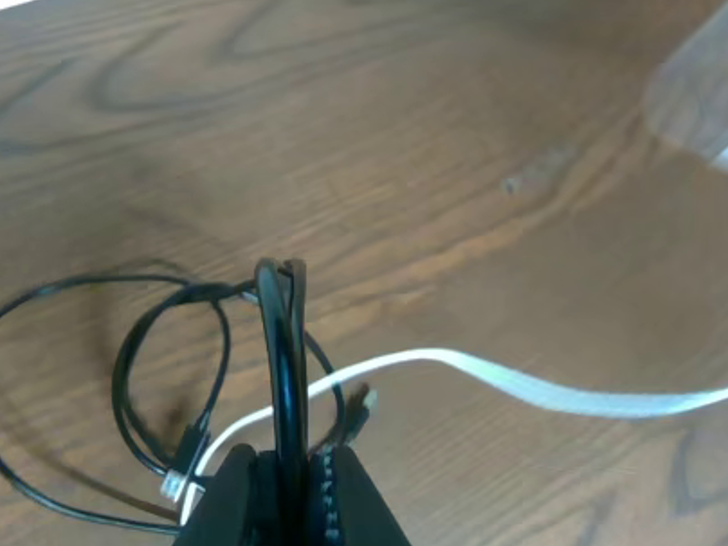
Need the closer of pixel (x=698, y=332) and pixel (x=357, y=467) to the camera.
pixel (x=357, y=467)

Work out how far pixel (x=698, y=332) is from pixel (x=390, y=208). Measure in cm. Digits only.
26.0

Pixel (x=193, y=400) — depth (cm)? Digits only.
36.3

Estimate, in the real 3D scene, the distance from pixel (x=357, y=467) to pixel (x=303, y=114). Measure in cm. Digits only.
40.8

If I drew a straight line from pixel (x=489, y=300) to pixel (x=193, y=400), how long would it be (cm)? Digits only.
22.4

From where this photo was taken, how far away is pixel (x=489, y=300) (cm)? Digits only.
44.6

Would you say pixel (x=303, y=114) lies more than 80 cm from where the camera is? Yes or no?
No.

